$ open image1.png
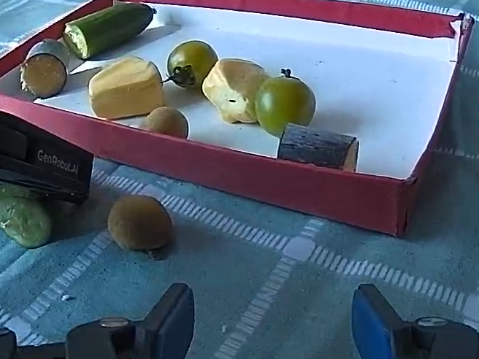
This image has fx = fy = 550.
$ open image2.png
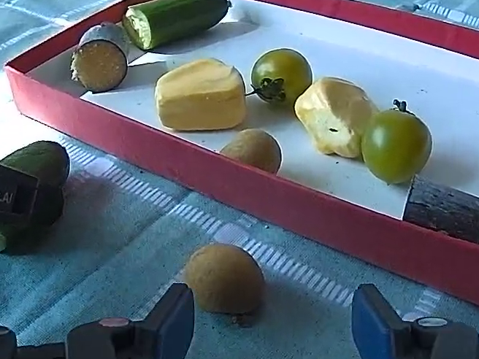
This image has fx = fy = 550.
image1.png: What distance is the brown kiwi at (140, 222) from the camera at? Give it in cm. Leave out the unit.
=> 25.1
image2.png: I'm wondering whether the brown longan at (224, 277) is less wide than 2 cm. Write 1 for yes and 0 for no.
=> 0
